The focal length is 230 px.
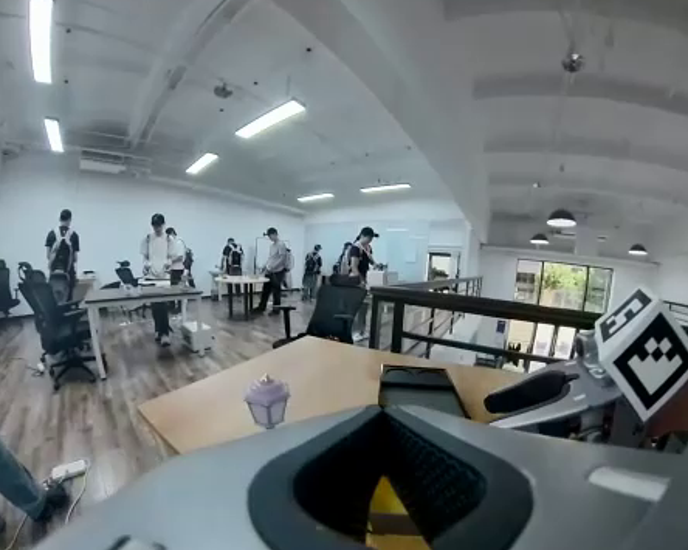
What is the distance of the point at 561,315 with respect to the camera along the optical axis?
0.725m

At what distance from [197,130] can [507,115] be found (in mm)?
5978

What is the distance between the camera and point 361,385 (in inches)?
27.15

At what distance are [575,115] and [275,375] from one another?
516.1cm

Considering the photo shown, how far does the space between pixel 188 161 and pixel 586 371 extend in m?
7.311

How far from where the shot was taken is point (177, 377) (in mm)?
2182

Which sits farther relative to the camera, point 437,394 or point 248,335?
point 248,335

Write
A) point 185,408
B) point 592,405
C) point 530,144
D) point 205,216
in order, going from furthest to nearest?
point 205,216 > point 530,144 > point 185,408 > point 592,405

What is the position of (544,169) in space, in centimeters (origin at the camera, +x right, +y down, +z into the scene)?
(440.9, -255.6, 395.6)

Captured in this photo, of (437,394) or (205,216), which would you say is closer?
(437,394)

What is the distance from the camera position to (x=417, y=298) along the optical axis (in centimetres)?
112.9

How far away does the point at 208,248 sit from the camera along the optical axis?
619.8 cm

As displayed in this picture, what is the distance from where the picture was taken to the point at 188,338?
9.383 feet

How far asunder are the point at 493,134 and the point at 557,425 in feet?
17.166

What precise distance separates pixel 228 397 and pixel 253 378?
0.114 meters

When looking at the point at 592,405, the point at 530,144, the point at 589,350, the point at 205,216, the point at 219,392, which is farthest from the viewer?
the point at 205,216

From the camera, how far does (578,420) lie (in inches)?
3.90

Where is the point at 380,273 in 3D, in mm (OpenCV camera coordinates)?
(487, -25, 3152)

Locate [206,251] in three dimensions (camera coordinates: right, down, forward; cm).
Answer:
(-374.6, -66.9, 616.9)

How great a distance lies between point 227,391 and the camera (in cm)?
59.3

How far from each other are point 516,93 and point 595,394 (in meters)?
4.404

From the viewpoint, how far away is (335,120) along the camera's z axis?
4.121 meters

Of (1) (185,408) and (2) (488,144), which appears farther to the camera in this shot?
(2) (488,144)
